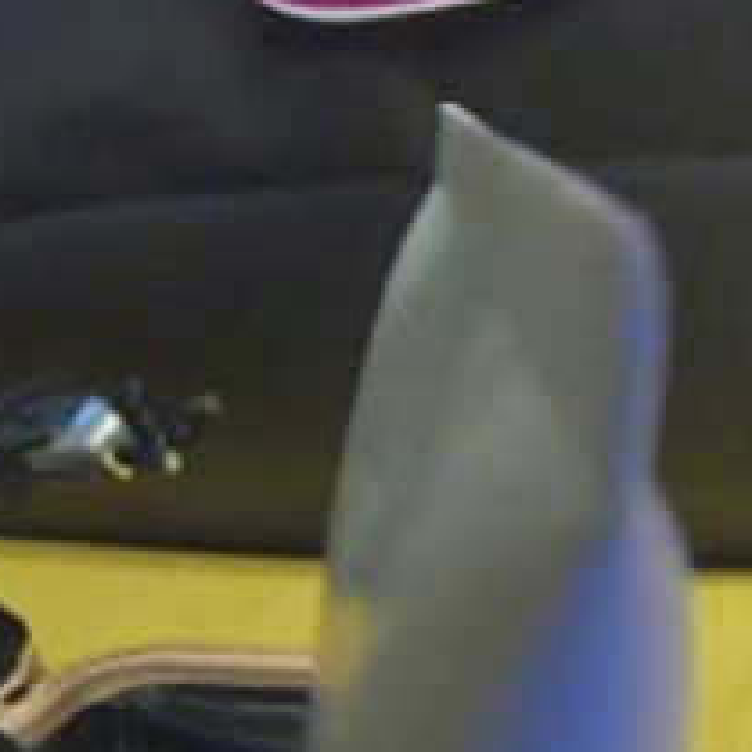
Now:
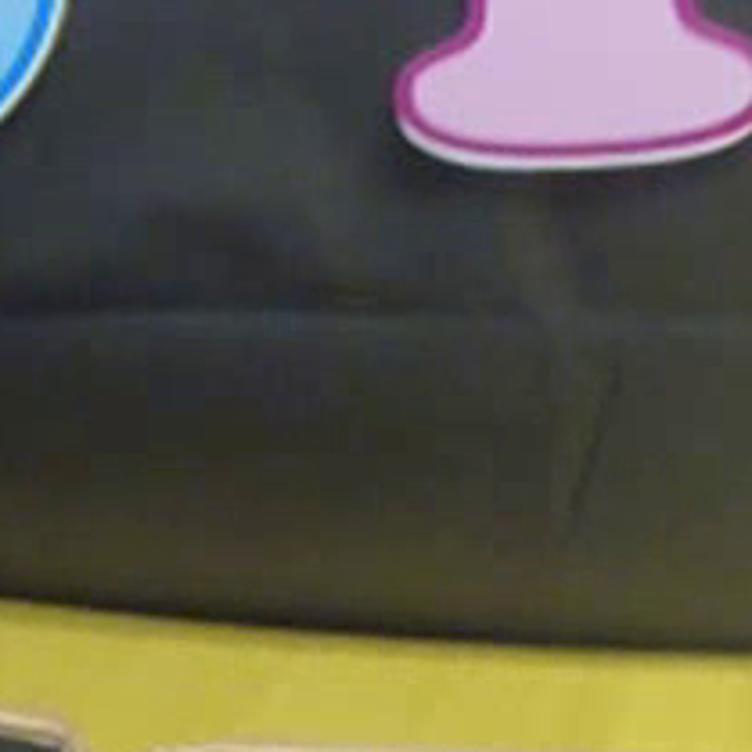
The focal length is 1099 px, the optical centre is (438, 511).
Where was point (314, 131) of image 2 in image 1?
[181, 8]
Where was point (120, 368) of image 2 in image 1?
[57, 277]
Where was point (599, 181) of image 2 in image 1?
[460, 23]
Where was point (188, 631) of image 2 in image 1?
[185, 563]
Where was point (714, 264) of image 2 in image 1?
[604, 101]
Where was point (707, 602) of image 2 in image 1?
[689, 502]
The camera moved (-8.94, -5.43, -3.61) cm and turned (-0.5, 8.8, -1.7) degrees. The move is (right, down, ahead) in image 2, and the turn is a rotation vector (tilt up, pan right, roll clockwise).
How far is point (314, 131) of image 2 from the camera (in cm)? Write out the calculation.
In image 1: (181, 8)
Lens distortion: too large to triangulate
Depth ~ 35.0 cm
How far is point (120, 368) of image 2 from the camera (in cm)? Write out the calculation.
In image 1: (57, 277)
Lens distortion: too large to triangulate
Depth ~ 43.6 cm
